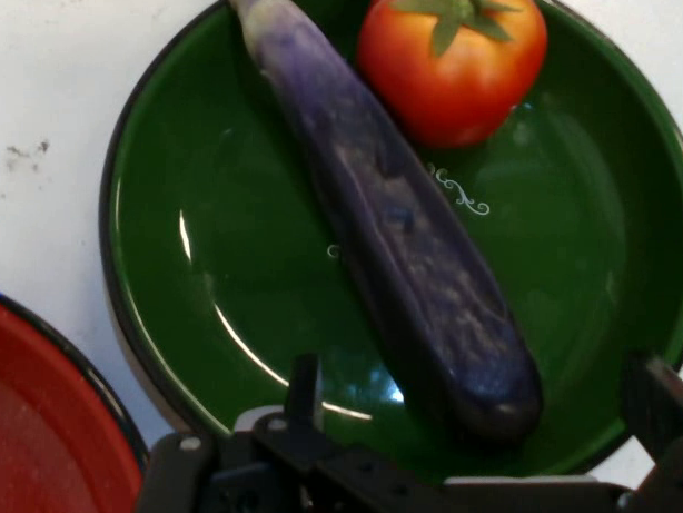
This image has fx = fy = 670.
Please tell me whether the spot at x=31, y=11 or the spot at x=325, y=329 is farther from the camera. The spot at x=31, y=11.
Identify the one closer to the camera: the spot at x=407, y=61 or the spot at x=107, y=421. The spot at x=107, y=421.
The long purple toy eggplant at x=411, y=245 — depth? 0.233 m.
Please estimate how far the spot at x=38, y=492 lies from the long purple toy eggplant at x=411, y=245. 0.153 m.
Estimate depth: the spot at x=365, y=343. 0.261 m.
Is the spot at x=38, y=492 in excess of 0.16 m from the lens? Yep.
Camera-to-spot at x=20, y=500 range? 0.232 m.
